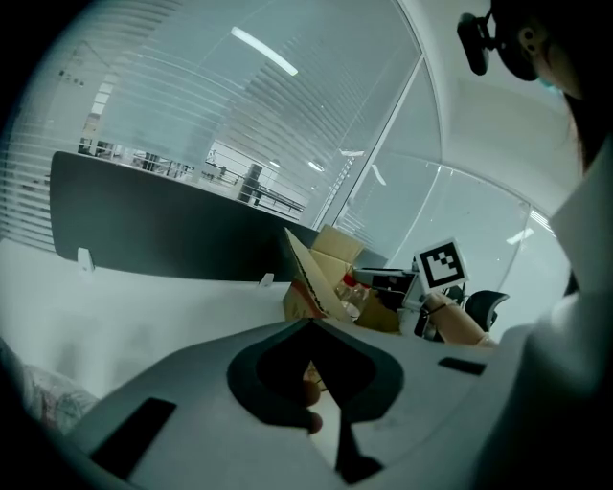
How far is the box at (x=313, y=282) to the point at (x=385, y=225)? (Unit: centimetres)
99.4
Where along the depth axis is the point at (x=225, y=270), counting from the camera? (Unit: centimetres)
38.8
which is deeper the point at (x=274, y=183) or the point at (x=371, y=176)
point at (x=371, y=176)
